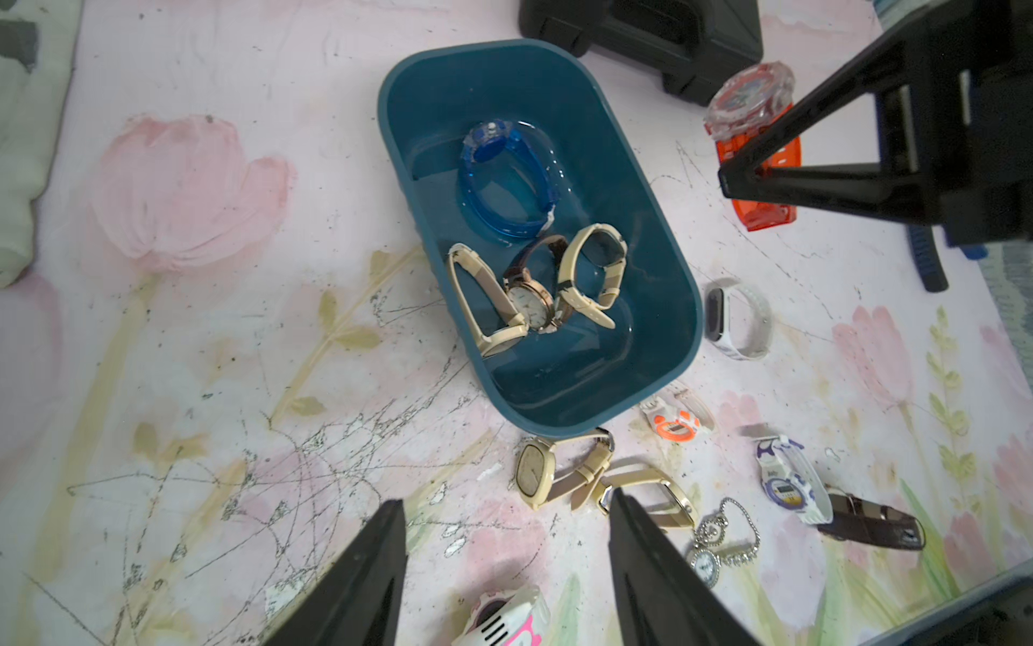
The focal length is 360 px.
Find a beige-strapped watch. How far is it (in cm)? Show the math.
Position in the image: (536, 465)
Opposite edges: (515, 480), (608, 465)
Apparent span = sqrt((608 - 515)**2 + (480 - 465)**2) = 94 px
Actual span ~ 6.7 cm
Depth = focal length * actual span / apparent span = 360 * 6.7 / 94 = 25.7 cm
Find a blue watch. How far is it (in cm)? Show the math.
Position in the image: (493, 138)
Opposite edges: (471, 205), (538, 159)
Apparent span = sqrt((538 - 471)**2 + (205 - 159)**2) = 81 px
Actual span ~ 6.5 cm
Depth = focal length * actual span / apparent span = 360 * 6.5 / 81 = 28.9 cm
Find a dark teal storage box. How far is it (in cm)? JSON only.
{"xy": [575, 375], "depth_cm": 27.7}
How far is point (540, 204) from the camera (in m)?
0.297
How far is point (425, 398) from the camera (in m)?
0.248
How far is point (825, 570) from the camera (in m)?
0.302
